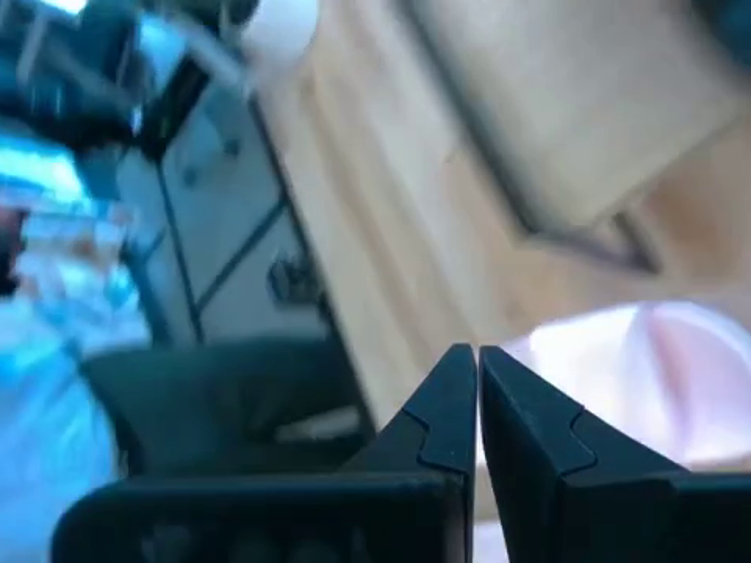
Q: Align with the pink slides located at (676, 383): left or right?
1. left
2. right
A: 2. right
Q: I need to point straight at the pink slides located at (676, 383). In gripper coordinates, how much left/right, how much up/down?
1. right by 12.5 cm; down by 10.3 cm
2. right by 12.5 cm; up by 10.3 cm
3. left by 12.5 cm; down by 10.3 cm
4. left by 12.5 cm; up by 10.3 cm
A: 1. right by 12.5 cm; down by 10.3 cm
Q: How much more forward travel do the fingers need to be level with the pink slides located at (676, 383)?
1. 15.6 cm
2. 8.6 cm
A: 1. 15.6 cm
